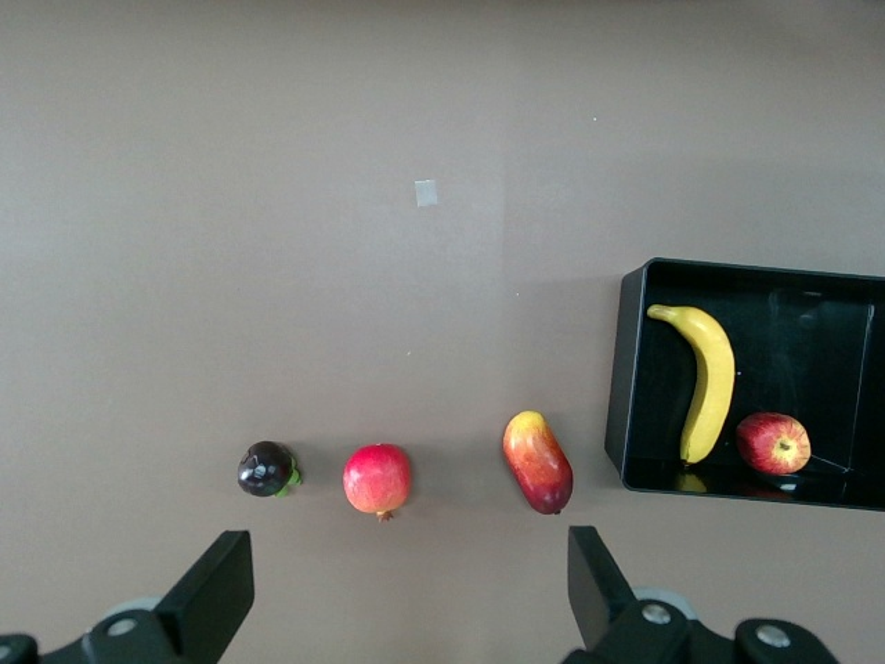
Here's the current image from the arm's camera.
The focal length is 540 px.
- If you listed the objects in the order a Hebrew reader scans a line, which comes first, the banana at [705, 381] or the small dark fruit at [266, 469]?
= the banana
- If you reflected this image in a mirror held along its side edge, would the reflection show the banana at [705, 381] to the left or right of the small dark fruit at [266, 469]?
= left
